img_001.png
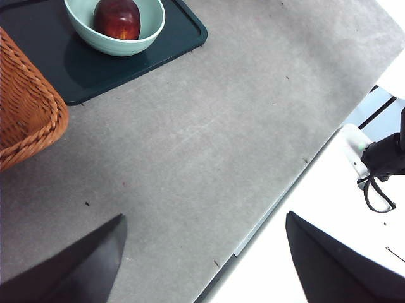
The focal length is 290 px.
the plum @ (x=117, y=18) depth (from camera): 352mm
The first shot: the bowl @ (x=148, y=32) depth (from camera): 393mm
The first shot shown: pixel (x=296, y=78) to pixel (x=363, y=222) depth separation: 80mm
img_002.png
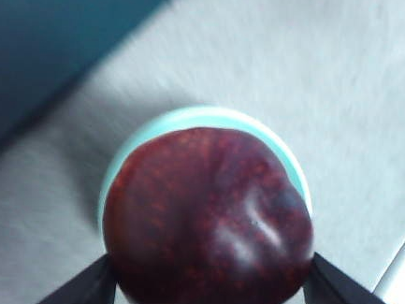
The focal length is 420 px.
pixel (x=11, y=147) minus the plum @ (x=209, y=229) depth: 177mm
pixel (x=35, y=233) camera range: 267mm
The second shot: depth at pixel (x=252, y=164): 109mm
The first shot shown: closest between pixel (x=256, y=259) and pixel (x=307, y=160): Pixel (x=256, y=259)
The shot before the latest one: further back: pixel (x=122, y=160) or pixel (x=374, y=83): Pixel (x=374, y=83)
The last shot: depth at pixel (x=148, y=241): 103mm
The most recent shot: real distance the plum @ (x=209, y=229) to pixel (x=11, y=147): 217mm
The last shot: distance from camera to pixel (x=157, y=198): 104mm
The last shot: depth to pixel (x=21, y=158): 276mm
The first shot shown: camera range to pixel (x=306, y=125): 486mm
